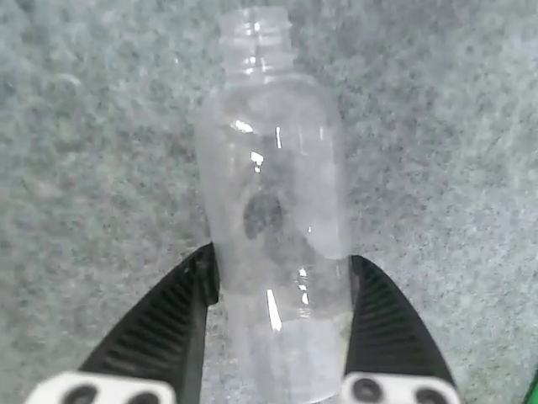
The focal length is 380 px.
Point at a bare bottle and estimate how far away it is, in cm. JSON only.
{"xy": [274, 194], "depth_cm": 11.8}
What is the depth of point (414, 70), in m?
0.13
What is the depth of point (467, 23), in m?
0.12
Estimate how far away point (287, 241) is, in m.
0.12
